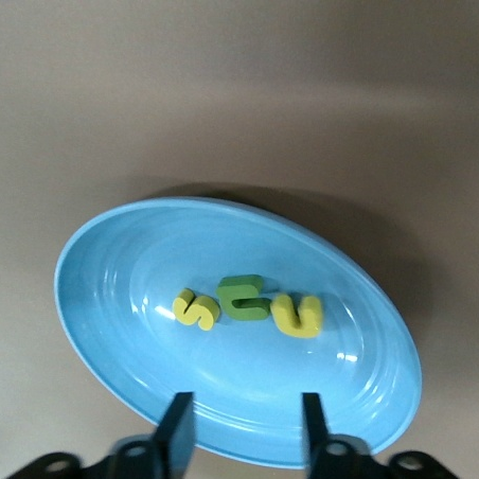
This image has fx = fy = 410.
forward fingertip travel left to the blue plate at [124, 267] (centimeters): 5.6
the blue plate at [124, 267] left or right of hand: left
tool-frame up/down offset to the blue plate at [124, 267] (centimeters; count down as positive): -5.3
